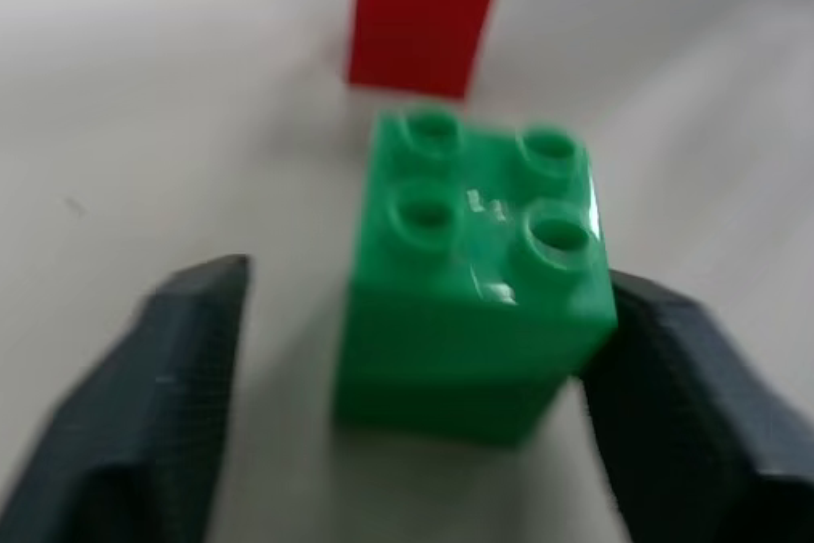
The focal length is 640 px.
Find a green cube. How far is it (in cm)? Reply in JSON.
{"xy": [472, 277], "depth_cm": 7.8}
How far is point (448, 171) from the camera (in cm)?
9.2
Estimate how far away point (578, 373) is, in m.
0.096
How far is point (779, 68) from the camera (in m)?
0.192
